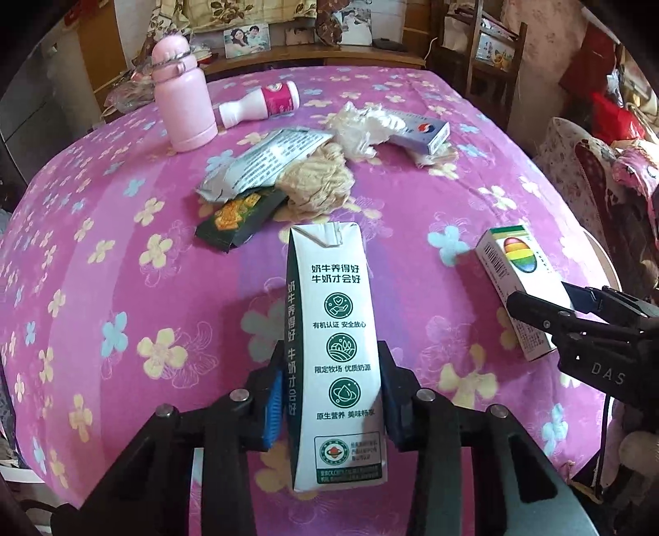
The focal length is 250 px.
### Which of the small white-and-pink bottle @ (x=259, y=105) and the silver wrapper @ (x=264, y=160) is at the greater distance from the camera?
The small white-and-pink bottle

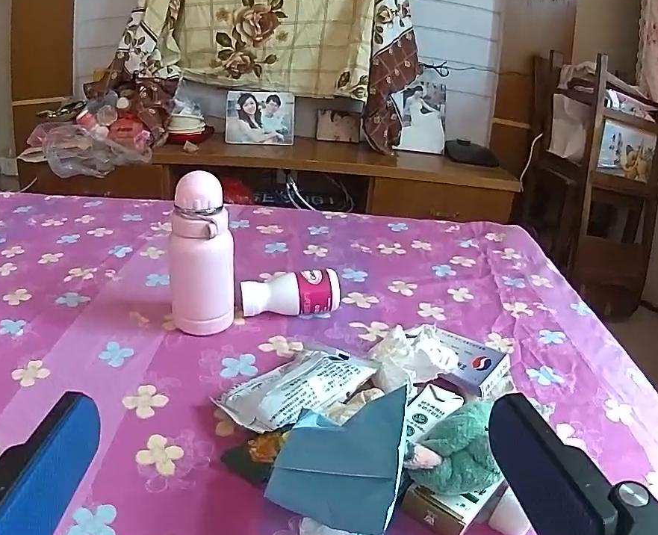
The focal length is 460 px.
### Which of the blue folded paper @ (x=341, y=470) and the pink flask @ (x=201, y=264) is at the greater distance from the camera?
The pink flask

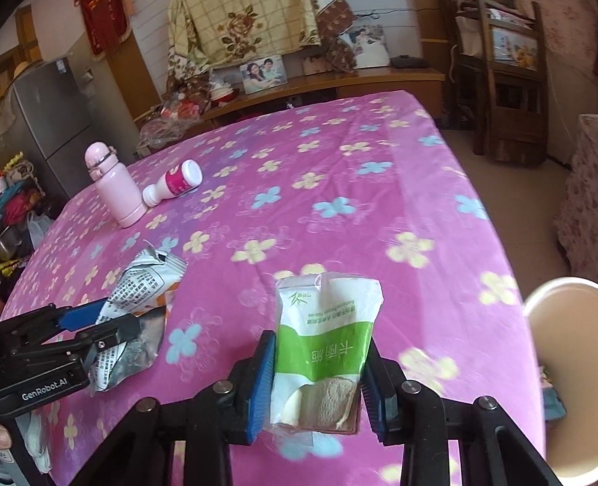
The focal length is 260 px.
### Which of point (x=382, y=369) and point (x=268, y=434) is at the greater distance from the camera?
Point (x=268, y=434)

